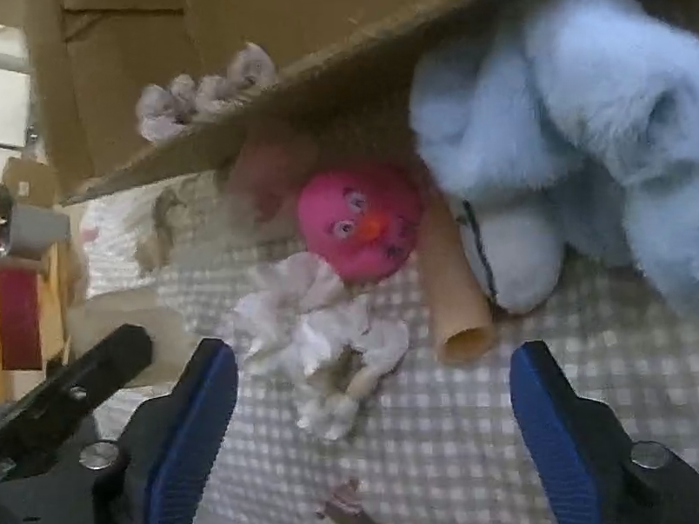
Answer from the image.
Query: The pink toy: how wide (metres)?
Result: 0.041 m
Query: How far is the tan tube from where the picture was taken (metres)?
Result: 0.149 m
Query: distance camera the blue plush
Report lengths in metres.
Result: 0.080 m
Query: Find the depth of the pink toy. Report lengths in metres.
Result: 0.170 m
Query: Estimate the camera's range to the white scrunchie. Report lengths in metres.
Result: 0.162 m
